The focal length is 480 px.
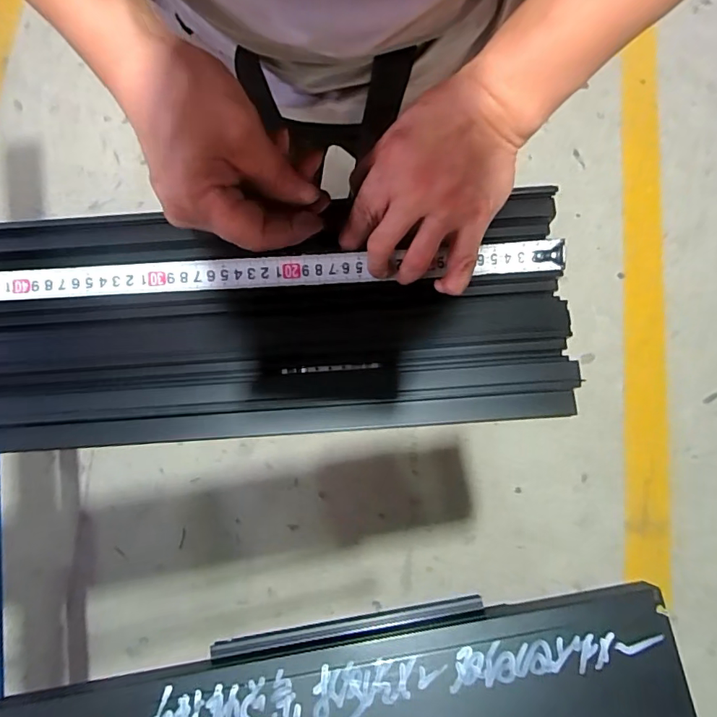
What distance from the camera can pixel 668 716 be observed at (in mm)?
287

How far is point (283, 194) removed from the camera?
1.006 feet

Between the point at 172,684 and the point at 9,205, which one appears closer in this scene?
the point at 172,684

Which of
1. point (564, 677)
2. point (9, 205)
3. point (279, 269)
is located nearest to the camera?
point (564, 677)

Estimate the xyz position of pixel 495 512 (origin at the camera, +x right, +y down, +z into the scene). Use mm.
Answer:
(331, 373, 1165)

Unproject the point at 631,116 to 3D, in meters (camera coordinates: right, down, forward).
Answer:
(0.733, -0.652, 1.295)

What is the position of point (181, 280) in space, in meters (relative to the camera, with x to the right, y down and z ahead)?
(-0.132, -0.058, 0.357)

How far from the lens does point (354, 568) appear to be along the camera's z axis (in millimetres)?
1131

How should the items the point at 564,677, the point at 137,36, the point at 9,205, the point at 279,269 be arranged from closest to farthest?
1. the point at 137,36
2. the point at 564,677
3. the point at 279,269
4. the point at 9,205

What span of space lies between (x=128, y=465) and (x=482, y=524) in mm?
883

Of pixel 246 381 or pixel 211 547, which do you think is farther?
pixel 211 547

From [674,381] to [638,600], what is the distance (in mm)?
1159

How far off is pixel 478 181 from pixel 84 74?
160.7cm

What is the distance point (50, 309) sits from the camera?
360 mm

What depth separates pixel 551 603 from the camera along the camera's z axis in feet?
0.991

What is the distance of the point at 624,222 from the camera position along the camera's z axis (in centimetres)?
129.4

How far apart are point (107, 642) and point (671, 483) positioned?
4.580ft

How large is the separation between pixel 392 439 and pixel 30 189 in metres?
1.225

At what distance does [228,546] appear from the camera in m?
1.151

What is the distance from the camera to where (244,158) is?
284mm

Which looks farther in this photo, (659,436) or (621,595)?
(659,436)

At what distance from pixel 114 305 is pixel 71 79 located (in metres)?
1.488

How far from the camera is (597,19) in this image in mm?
275
